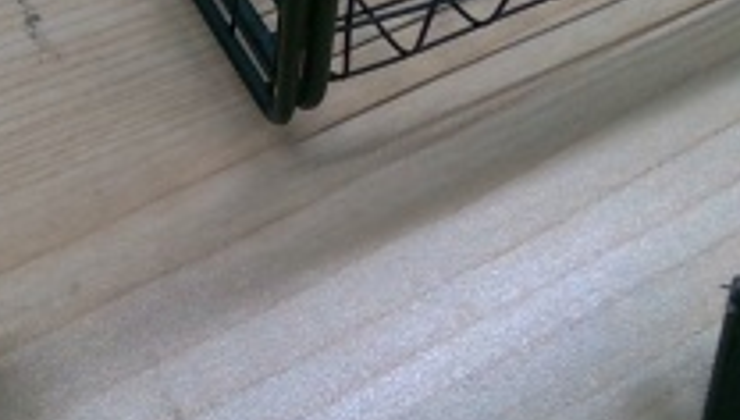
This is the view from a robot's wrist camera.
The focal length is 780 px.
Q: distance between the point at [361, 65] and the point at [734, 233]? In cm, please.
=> 6.1 cm
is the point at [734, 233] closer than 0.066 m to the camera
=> no
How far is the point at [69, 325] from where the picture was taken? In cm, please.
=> 10.0 cm
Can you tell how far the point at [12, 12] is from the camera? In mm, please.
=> 127 mm
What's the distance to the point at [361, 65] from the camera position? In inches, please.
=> 5.1 in
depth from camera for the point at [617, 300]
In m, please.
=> 0.114 m
